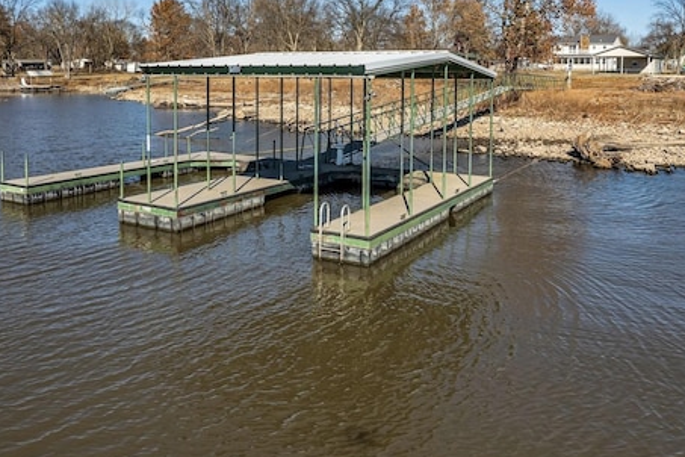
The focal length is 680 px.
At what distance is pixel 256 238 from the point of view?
17.8 m

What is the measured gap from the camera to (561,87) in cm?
4694

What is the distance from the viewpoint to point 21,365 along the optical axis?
10.5 meters

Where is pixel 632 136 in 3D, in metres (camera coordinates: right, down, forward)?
(14.77, -4.65, 34.23)

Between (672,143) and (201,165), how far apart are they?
71.8 ft

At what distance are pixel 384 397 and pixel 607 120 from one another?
109 ft

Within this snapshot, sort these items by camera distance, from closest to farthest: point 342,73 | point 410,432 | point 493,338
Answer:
point 410,432 < point 493,338 < point 342,73

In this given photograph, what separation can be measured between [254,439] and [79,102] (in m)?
69.4

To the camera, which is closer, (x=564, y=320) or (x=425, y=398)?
(x=425, y=398)

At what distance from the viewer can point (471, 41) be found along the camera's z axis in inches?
1784

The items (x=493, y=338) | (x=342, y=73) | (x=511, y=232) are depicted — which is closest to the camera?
(x=493, y=338)

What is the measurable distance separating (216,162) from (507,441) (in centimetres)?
1980

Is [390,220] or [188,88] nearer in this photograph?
[390,220]

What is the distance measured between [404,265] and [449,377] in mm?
5533

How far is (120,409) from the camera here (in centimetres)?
938

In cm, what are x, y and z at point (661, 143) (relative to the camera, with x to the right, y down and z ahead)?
(1528, -409, 3221)

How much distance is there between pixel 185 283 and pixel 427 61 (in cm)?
790

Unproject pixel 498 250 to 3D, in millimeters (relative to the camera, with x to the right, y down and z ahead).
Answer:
(3884, 541, 16984)

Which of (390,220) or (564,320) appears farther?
(390,220)

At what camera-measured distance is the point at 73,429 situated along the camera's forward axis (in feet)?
29.2

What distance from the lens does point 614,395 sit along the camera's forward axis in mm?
9821

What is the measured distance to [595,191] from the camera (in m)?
24.1

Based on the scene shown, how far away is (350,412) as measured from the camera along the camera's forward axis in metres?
9.37
